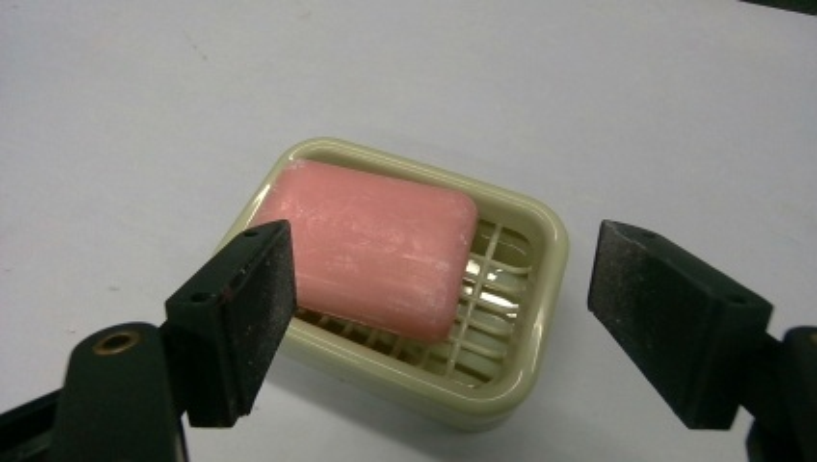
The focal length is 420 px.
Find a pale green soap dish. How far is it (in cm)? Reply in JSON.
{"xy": [525, 318], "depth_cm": 14.2}
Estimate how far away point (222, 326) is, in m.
0.067
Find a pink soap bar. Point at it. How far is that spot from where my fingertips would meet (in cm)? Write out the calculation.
Where the fingertips would meet: at (440, 255), depth ≈ 11.2 cm
Pink soap bar: at (372, 247), depth ≈ 13.9 cm
Ahead = object depth - fingertip depth = 13.9 - 11.2 = 2.7 cm
Right of the fingertips ≈ -2.0 cm
Down from the fingertips ≈ -0.1 cm
Total distance = √(ahead² + right² + down²) = √(2.7² + (-2.0)² + (-0.1)²) = 3.4 cm
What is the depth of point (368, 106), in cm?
23.4
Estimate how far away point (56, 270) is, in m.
0.189
